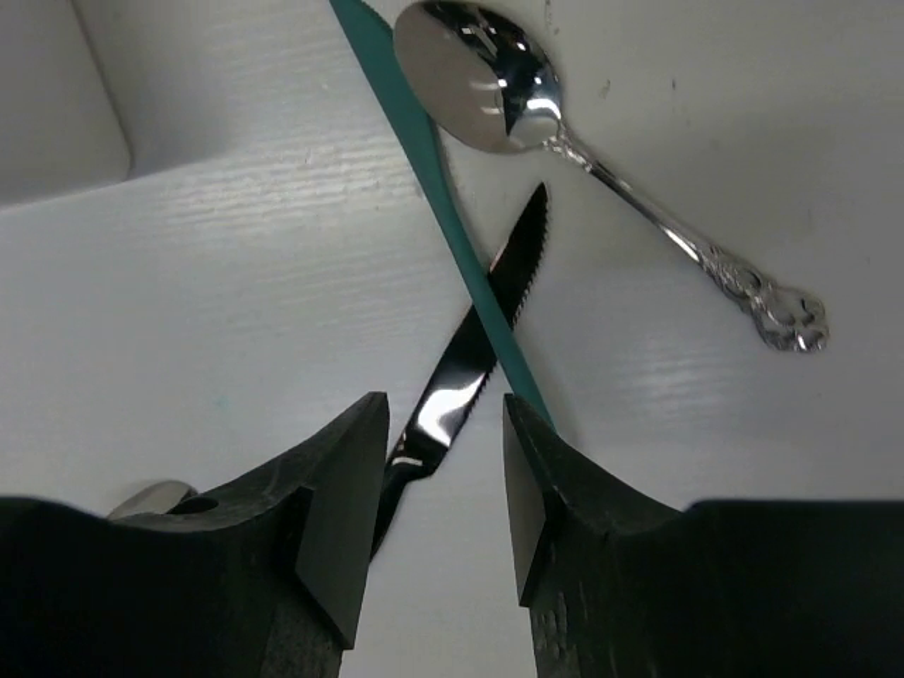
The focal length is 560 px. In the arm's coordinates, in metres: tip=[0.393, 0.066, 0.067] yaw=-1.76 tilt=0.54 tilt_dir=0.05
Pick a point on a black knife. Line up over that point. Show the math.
Black knife: pixel (459, 377)
Going straight down, the gripper lands at: (469, 339)
Error right in the image ~ -0.004 m
Error up in the image ~ -0.015 m
Image right, in the arm's axes = (cos(yaw), sin(yaw)) = (cos(-1.76), sin(-1.76)) = (-0.188, -0.982)
Image up, in the arm's axes = (-sin(yaw), cos(yaw)) = (0.982, -0.188)
Move = error right * image right + error up * image up = -0.004 * (-0.188, -0.982) + (-0.015) * (0.982, -0.188) = (-0.014, 0.007) m
New position = tip + move = (0.393, 0.066) + (-0.014, 0.007) = (0.379, 0.073) m
Distance to move = sqrt((-0.014)**2 + 0.007**2) = 0.016 m
Lined up before moving (within 0.02 m)? 0.016 < 0.02, so yes
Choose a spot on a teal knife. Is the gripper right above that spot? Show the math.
Teal knife: pixel (369, 34)
Going straight down, the gripper lands at: (469, 339)
Error right in the image ~ -0.030 m
Error up in the image ~ 0.097 m
Image right, in the arm's axes = (cos(yaw), sin(yaw)) = (cos(-1.76), sin(-1.76)) = (-0.188, -0.982)
Image up, in the arm's axes = (-sin(yaw), cos(yaw)) = (0.982, -0.188)
Move = error right * image right + error up * image up = -0.030 * (-0.188, -0.982) + 0.097 * (0.982, -0.188) = (0.101, 0.011) m
New position = tip + move = (0.393, 0.066) + (0.101, 0.011) = (0.494, 0.077) m
Distance to move = sqrt(0.101**2 + 0.011**2) = 0.102 m
Lined up (within 0.02 m)? 0.102 >= 0.02, so no
